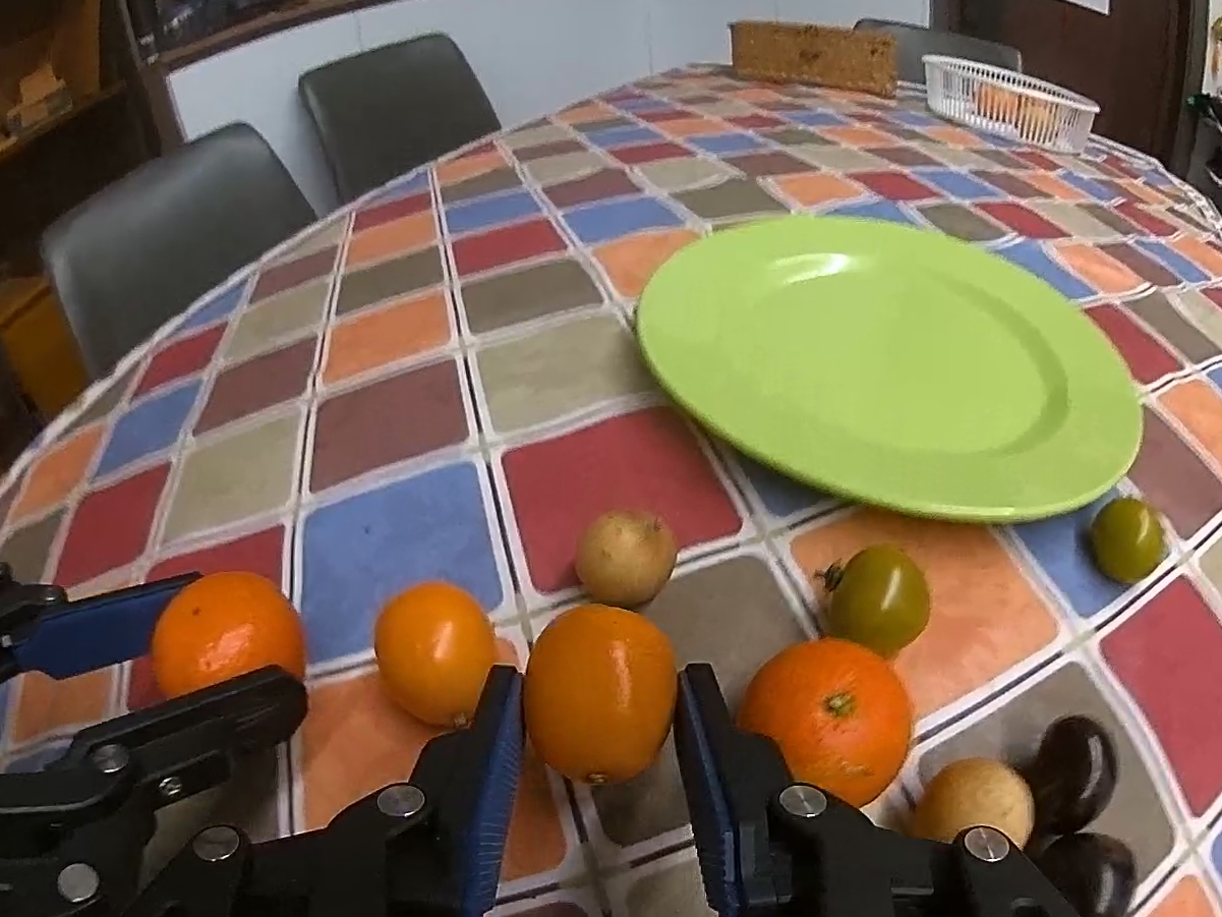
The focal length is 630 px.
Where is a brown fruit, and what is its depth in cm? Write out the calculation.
Position in the image: (626, 557)
Edge pixels: (576, 548), (674, 567)
Size in the image = sqrt((674 - 576)**2 + (567 - 548)**2) = 100 px
Actual size ~ 2.6 cm
Depth = focal length * actual size / size in the image = 630 * 2.6 / 100 = 16.4 cm
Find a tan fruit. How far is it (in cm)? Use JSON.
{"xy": [973, 802], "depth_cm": 10.2}
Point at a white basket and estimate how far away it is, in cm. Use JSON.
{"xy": [1008, 100], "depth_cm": 50.1}
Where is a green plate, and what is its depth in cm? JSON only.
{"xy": [884, 361], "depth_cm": 23.4}
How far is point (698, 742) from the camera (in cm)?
9.0
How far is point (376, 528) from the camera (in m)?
0.206
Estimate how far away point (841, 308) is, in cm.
26.2
